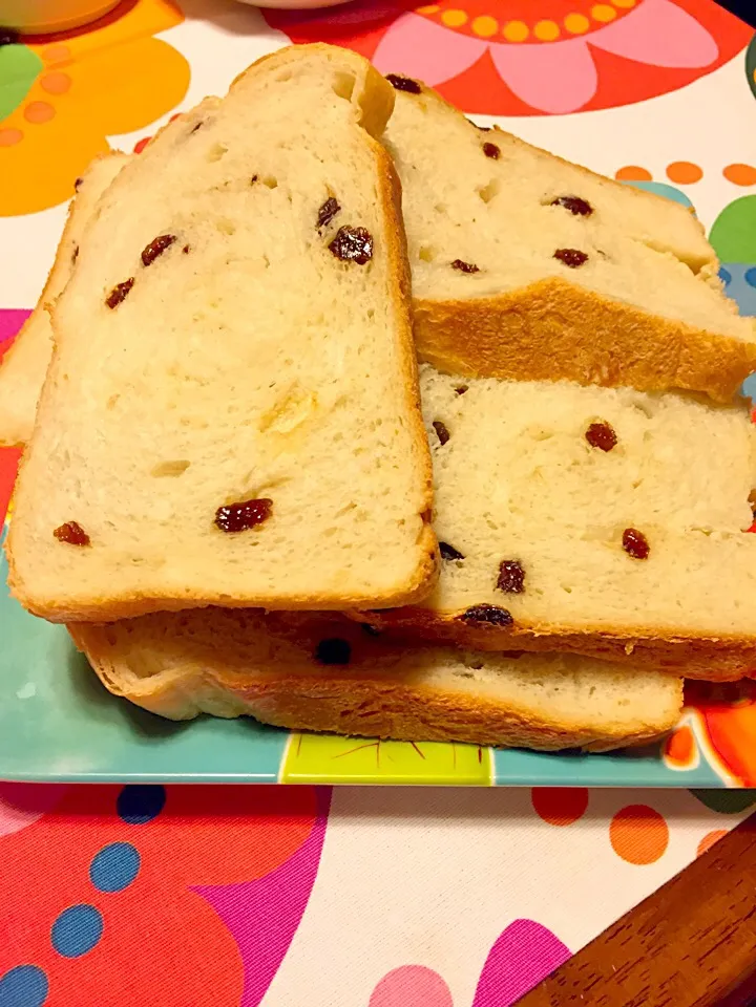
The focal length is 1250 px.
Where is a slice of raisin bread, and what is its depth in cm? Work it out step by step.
Pixel: (372, 684)
Opposite edges: (74, 638), (678, 713)
Size in pixels = sqrt((678 - 74)^2 + (713 - 638)^2) = 609 px
Real size: about 14.0 cm
Distance = focal length * real size / size in pixels = 1250 * 14.0 / 609 = 28.7 cm
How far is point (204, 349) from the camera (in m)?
0.301
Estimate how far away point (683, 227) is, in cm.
36.6
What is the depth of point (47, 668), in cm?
29.8
